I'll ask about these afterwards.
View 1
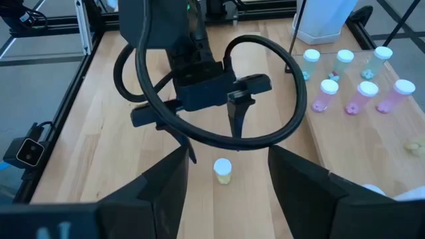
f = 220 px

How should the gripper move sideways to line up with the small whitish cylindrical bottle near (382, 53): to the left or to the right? Right.
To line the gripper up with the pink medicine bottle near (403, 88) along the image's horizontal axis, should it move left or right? Right.
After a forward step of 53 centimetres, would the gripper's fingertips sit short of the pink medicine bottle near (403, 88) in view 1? No.
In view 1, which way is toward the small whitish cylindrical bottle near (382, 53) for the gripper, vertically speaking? Up.
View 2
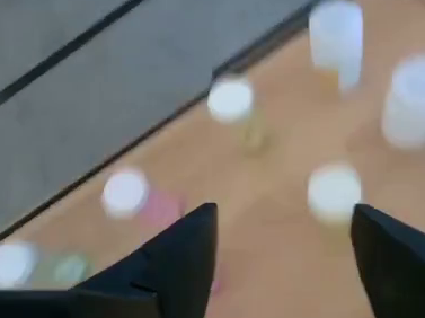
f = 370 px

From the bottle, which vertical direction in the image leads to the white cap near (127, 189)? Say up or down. Down.
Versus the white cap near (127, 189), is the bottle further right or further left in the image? Right.
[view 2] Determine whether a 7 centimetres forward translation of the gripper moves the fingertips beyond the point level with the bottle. No.
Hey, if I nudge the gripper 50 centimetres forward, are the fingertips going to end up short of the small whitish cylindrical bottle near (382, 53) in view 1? No.
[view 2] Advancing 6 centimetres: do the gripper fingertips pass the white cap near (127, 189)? No.
